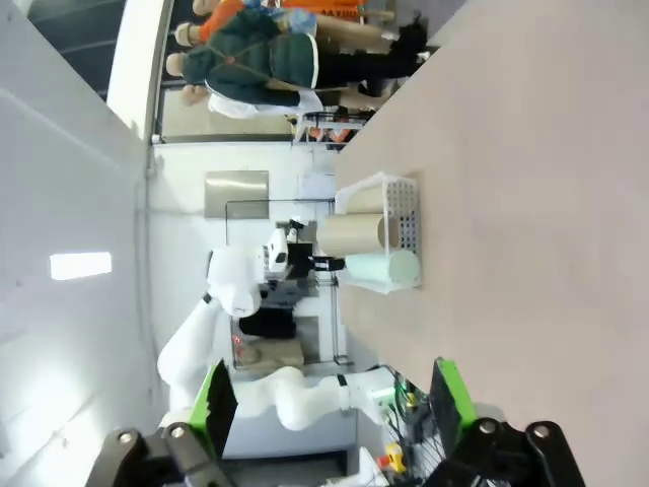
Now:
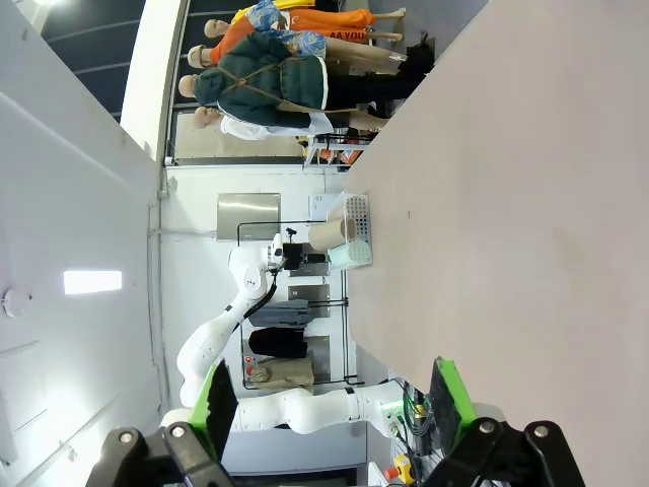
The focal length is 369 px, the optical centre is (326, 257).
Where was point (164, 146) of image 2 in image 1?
[152, 124]
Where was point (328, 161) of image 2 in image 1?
[317, 139]
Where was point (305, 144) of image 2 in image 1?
[294, 122]
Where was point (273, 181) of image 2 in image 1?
[261, 158]
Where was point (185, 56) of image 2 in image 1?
[173, 33]
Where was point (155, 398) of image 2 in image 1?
[145, 381]
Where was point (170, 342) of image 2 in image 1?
[160, 324]
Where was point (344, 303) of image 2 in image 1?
[333, 283]
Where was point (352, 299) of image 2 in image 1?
[343, 282]
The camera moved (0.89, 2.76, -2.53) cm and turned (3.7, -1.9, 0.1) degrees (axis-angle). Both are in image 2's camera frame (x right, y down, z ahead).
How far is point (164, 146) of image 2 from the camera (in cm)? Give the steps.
Match in image 1: (152, 124)
Lens distortion: too large to triangulate
Depth by eye ≈ 400.1 cm
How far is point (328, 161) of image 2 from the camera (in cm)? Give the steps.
Match in image 1: (317, 139)
Lens distortion: small
Corrected for the turn = (317, 139) rotated by (-3.7, 1.9, -0.1) degrees = (329, 165)
Disparity in y = 165 − 161 = 4 px, too small to triangulate
Depth by eye ≈ 354.2 cm
